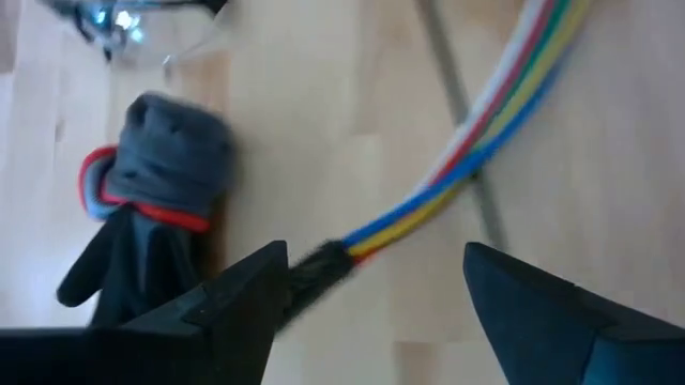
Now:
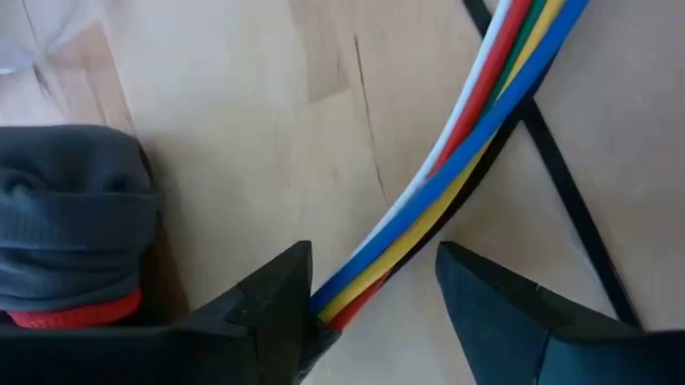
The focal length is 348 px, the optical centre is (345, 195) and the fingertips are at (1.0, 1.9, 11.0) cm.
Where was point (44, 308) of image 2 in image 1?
[158, 204]
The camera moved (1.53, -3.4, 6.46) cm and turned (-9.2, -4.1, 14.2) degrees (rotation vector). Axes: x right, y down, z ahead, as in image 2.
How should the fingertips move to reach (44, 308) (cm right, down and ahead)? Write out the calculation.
In image 1: (158, 204)
Lens distortion: small
Corrected for the turn = (158, 204) rotated by (9.2, 4.1, -14.2) degrees = (190, 190)
Parallax in x = 190 - 44 = 146 px
Pixels from centre = 190 - 345 = -155 px
Depth = (focal length * move right - pixels from centre * move ahead) / parallax = (348 * 1.53 - (-155) * 6.46) / 146 = (532.44 - (-1001.3)) / 146 = 1533.74 / 146 = 10.5 cm
Right of the camera = (x - centre x) * depth / focal length = (44 - 345) * 10.5 / 348 = -9.1 cm
Down from the camera = (y - centre y) * depth / focal length = (308 - 195) * 10.5 / 348 = 3.4 cm
From the fingertips = (right, down, depth) - fingertips = (-9.1, 3.4, 10.5) - (1.0, 1.9, 11.0) = (-10.1, 1.5, -0.5) cm
Is that point where the fingertips would close? no
